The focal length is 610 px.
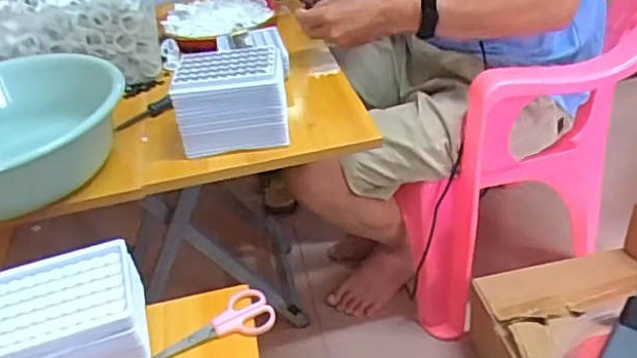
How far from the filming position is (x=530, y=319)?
91.2 cm

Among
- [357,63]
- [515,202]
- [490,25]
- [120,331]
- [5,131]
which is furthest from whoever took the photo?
[515,202]

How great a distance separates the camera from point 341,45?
0.926m

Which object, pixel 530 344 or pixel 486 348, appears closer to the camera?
pixel 530 344

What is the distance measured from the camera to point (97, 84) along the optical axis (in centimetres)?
74.8

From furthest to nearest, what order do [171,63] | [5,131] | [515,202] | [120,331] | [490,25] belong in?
[515,202] → [171,63] → [490,25] → [5,131] → [120,331]

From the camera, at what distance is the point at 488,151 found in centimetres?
94.8

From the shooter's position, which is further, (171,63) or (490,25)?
(171,63)

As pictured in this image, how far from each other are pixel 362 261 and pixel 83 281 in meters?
0.809

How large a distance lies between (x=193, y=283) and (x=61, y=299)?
0.802 m

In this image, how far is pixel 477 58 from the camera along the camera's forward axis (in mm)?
985

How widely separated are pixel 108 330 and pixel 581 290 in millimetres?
769

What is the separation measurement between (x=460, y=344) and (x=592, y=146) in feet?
1.404

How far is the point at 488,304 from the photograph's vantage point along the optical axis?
95.3cm

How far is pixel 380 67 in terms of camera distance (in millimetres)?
1085

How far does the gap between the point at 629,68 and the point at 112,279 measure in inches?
30.46

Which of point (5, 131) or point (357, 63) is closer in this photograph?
point (5, 131)

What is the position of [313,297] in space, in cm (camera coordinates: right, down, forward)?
(-0.9, 23.0, 116.4)

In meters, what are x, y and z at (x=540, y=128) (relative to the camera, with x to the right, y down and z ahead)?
(0.360, -0.081, 0.987)

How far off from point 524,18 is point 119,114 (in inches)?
23.51

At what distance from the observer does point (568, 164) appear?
3.477 ft

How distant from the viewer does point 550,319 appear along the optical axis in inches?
35.94

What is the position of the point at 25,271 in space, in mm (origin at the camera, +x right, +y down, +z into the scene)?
(-251, 79, 515)
